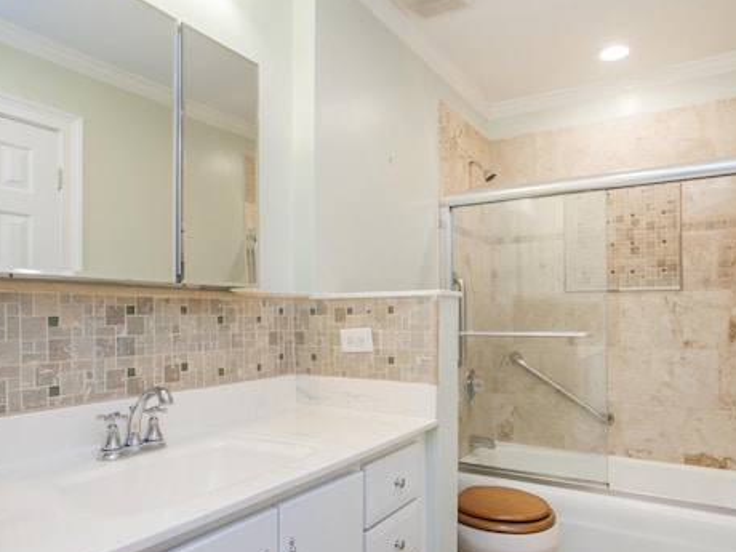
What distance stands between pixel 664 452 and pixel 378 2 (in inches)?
109

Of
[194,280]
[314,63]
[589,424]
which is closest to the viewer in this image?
[194,280]

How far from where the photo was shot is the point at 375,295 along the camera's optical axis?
166cm

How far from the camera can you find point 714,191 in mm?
2616

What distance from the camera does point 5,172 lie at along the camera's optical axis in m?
1.11

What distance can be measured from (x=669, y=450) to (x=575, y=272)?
120 centimetres

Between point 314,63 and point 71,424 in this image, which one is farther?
point 314,63

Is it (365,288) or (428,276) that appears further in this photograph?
(428,276)

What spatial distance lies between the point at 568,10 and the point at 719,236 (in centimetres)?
146

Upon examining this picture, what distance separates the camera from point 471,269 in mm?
2661

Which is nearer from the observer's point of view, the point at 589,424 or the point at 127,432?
the point at 127,432

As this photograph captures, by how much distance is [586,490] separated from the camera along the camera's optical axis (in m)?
2.11

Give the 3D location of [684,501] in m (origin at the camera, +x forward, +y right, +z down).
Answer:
(1.96, 1.34, 0.96)

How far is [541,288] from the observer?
2509 millimetres

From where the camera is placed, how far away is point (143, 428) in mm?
1304

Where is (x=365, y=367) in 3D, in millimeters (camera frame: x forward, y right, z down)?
(1683, -5, 318)

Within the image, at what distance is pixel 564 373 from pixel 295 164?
168 centimetres

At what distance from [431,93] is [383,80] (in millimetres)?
502

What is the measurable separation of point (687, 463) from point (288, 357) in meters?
2.31

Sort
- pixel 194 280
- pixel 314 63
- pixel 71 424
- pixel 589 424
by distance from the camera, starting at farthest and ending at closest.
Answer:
1. pixel 589 424
2. pixel 314 63
3. pixel 194 280
4. pixel 71 424

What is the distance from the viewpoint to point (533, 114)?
323cm

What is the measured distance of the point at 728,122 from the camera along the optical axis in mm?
2625

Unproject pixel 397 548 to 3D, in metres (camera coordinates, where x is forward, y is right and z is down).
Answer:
(1.34, 0.08, 0.77)
